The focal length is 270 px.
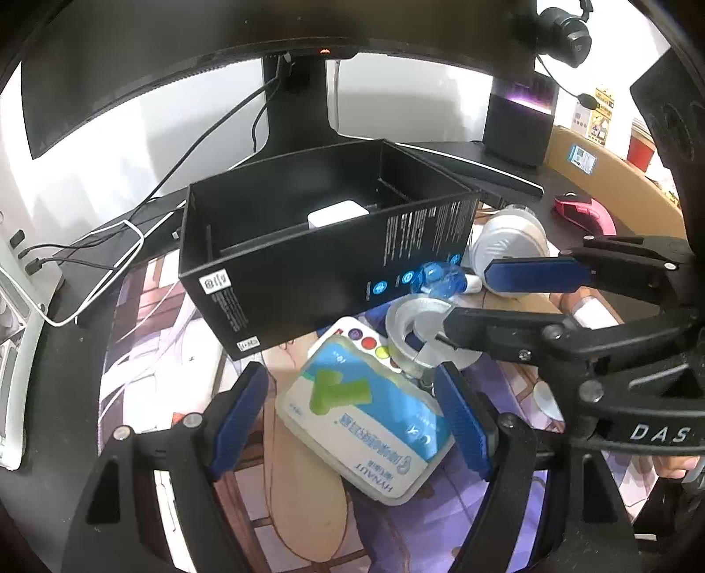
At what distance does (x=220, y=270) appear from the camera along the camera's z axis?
0.355 ft

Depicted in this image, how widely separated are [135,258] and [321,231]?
0.790ft

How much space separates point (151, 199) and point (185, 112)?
7.93 inches

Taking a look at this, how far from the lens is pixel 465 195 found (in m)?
0.145

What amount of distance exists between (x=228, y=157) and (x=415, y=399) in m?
0.570

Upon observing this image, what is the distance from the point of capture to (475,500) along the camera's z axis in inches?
3.75

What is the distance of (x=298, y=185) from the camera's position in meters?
0.215

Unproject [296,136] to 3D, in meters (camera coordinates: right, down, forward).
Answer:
(-0.079, -0.230, 0.347)

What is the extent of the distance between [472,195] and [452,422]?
0.130 meters

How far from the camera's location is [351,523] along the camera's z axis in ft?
0.304

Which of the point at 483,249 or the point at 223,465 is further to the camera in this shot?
the point at 483,249

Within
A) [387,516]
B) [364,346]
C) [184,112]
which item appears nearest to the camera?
[387,516]

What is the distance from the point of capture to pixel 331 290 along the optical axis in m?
0.150

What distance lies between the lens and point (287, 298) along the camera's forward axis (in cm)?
13.9

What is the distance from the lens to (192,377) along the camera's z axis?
0.125 metres

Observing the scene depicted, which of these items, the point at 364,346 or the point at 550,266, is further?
the point at 364,346

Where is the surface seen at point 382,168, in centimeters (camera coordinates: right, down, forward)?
(3.1, -11.8, 23.7)

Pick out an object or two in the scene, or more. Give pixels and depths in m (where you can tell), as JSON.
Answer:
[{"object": "white-blue flat case", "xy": [366, 422], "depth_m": 0.109}, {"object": "black open cardboard box", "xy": [327, 261], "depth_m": 0.133}, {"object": "curved dark monitor", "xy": [175, 56]}]
